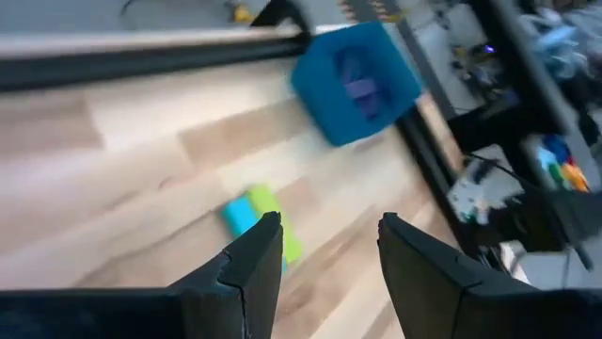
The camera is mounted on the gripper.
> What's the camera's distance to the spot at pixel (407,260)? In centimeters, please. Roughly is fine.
I'd estimate 8 centimeters.
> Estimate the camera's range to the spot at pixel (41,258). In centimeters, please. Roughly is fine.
Roughly 18 centimeters from the viewpoint.
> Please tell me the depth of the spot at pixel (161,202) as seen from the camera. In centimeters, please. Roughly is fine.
It's 24 centimeters away.
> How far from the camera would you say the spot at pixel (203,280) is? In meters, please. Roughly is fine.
Around 0.06 meters.
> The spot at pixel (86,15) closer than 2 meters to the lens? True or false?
True
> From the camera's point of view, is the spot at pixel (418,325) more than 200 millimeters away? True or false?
False
